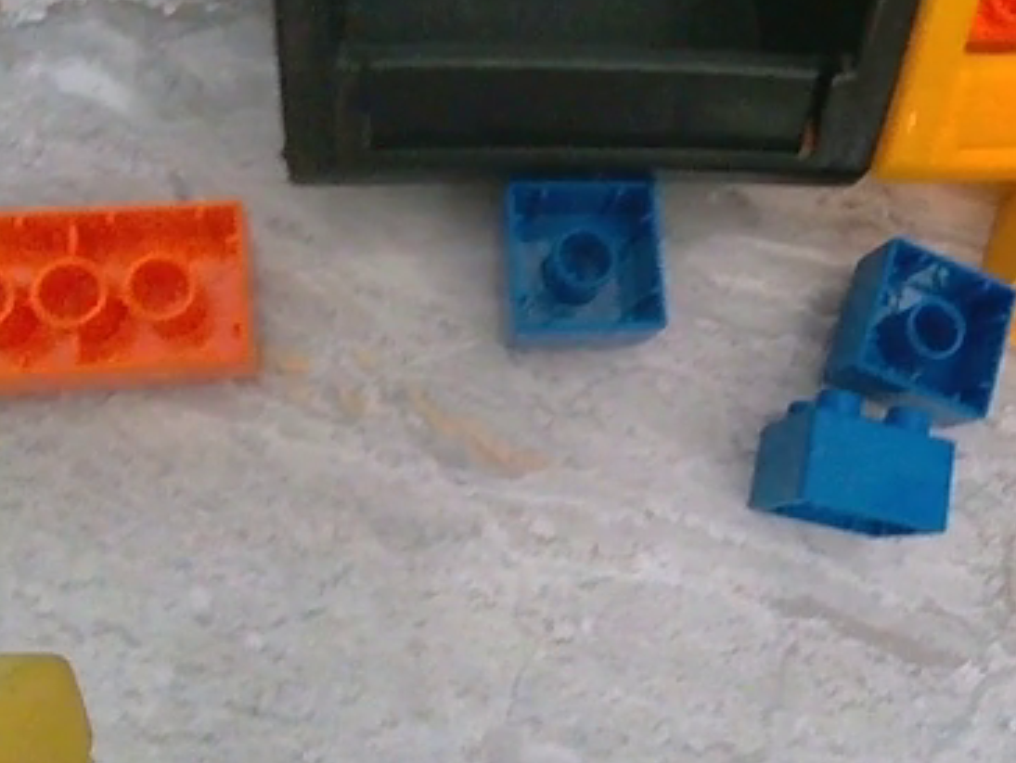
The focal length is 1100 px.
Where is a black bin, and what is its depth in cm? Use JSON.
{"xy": [700, 12], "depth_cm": 26.4}
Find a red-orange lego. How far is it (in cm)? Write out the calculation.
Pixel: (51, 299)
Edges: (58, 209), (66, 387)
Size in pixels = sqrt((66 - 58)^2 + (387 - 209)^2) = 178 px
True size: about 3.3 cm
Depth = focal length * true size / size in pixels = 1100 * 3.3 / 178 = 20.4 cm
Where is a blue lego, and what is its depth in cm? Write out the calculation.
Pixel: (922, 327)
Edges: (843, 304), (1000, 360)
Size in pixels = sqrt((1000 - 843)^2 + (360 - 304)^2) = 167 px
True size: about 3.6 cm
Depth = focal length * true size / size in pixels = 1100 * 3.6 / 167 = 23.7 cm
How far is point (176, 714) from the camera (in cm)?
20.9
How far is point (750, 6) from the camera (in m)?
0.27
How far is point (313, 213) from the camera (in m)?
0.24
